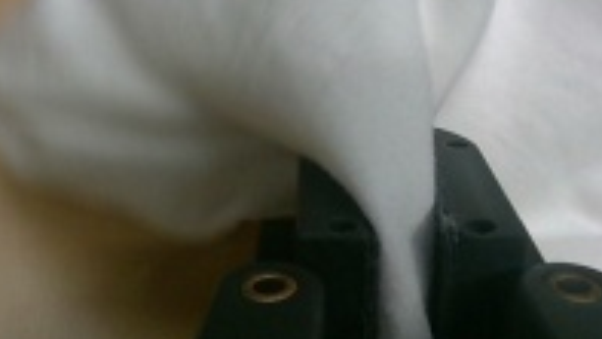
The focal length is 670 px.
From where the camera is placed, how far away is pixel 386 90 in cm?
9.4

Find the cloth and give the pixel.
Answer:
(343, 56)

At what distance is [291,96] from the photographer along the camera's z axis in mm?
96

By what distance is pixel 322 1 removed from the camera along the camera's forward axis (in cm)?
10.2

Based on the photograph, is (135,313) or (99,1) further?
(135,313)

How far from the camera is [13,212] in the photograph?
5.72 inches

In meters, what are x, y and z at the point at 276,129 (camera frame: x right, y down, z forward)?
(-0.004, -0.006, 0.099)

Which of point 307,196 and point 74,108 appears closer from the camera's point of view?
point 307,196

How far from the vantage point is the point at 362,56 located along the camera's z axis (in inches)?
3.81

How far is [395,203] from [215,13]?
0.04 meters

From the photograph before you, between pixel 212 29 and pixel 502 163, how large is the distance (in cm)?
9.3

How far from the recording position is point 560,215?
16.8cm

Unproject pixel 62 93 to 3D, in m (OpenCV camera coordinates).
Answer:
(-0.040, -0.013, 0.112)

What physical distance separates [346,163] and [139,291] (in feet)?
0.23

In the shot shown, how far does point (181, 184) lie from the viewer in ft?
0.38

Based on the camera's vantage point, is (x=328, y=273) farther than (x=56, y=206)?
No

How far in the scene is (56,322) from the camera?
0.444 feet

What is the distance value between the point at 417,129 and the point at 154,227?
0.256 feet
